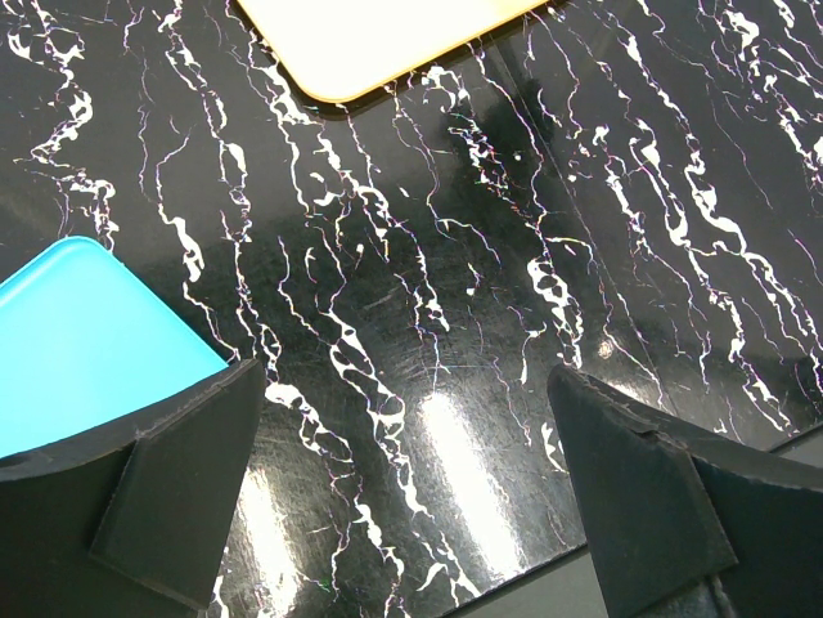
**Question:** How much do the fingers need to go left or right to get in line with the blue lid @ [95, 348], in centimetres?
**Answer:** 21.5 centimetres to the left to line up with the blue lid @ [95, 348].

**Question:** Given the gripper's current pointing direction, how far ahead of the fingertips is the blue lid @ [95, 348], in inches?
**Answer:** That'd be 4.7 inches.

